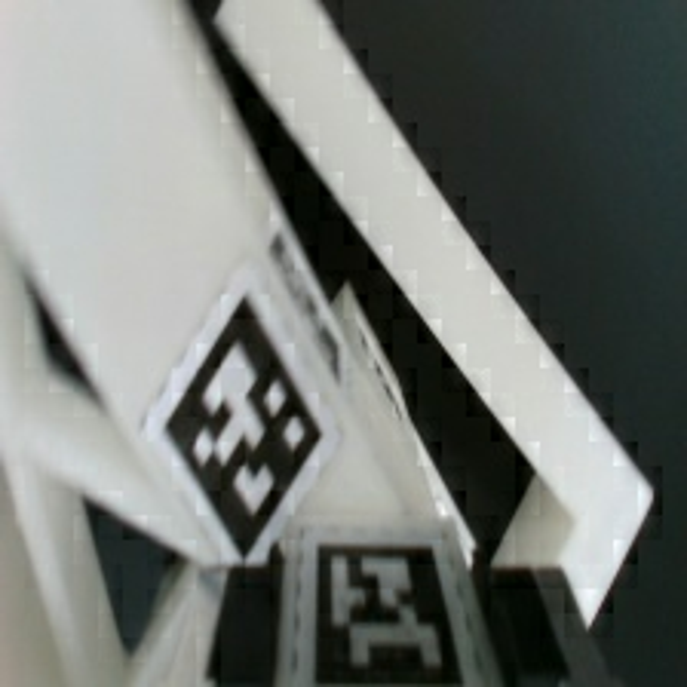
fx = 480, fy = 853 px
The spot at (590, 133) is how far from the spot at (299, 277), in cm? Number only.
13.6

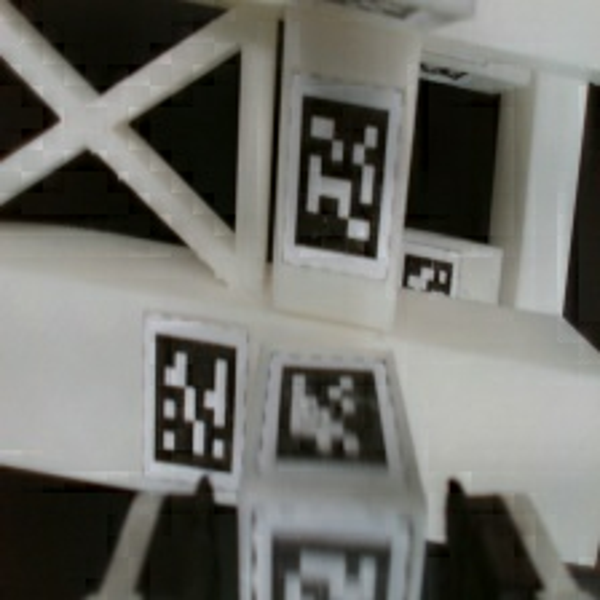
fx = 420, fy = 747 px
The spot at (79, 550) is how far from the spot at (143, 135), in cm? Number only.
12.9

